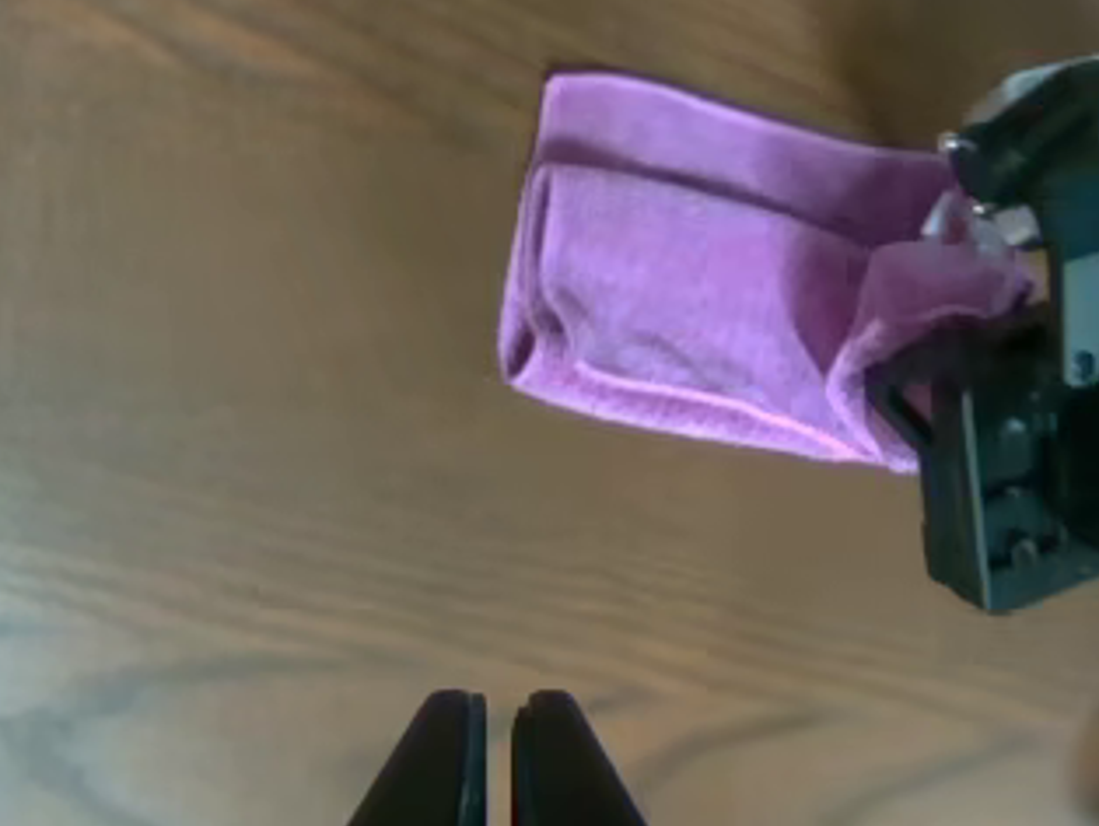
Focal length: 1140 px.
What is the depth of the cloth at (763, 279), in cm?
44.9
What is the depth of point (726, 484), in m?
0.437
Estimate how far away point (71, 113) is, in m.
0.354
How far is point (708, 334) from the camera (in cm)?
42.4
